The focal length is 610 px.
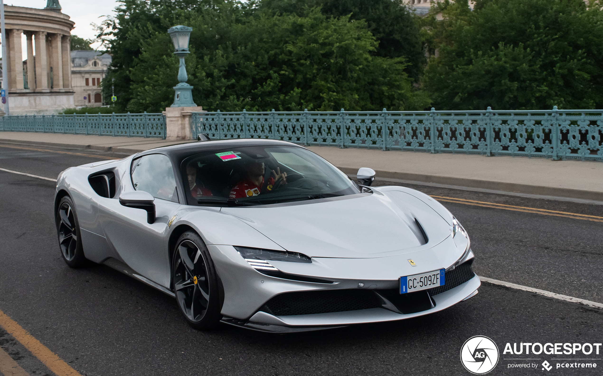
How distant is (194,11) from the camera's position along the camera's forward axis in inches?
1581

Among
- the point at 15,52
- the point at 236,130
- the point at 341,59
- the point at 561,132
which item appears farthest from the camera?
the point at 15,52

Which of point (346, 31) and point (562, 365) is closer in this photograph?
point (562, 365)

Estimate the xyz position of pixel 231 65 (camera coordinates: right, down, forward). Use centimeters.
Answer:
(-396, -700, 3491)

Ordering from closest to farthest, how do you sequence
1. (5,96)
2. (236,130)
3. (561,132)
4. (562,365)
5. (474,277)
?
(562,365) < (474,277) < (561,132) < (236,130) < (5,96)

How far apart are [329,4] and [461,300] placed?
161ft

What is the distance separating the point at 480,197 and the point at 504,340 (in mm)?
6628

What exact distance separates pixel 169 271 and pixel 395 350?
171 centimetres

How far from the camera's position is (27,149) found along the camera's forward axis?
26.1m

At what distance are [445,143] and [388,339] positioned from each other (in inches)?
528

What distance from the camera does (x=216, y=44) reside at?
118 ft

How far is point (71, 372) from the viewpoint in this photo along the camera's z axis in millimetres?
3545

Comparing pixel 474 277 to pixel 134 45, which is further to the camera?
pixel 134 45

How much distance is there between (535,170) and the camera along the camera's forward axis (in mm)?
12484

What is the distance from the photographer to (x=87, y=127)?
112 ft

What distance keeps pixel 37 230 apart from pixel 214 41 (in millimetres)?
29601

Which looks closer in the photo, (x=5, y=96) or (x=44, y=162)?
(x=44, y=162)

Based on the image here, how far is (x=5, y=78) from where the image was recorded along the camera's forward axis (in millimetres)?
55000

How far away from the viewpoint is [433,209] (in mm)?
4688

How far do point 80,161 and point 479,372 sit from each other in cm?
1762

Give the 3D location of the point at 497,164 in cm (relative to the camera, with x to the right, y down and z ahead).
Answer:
(438, -52, 1369)

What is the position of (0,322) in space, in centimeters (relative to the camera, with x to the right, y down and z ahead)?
(-220, 98, 448)

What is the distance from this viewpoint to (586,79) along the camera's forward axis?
113ft
